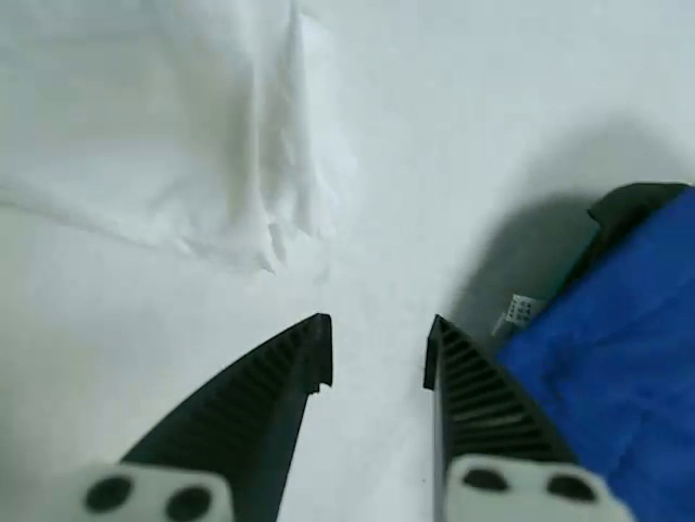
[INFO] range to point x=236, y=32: 201 mm
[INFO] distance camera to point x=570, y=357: 202 mm
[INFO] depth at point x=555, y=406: 202 mm
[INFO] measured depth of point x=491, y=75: 223 mm
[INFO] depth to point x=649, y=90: 238 mm
